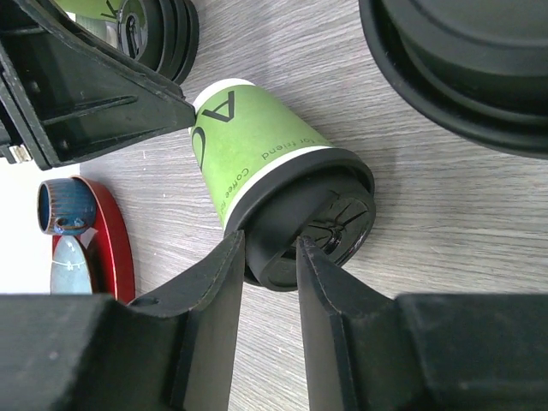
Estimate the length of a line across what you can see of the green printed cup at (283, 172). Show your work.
Physical size ≈ 6.8 cm
Opposite edges: (214, 204), (338, 148)
Size in the image = √((338 − 214)² + (204 − 148)²) = 136 px
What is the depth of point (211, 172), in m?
0.182
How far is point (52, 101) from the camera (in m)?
0.168
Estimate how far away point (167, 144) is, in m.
0.362
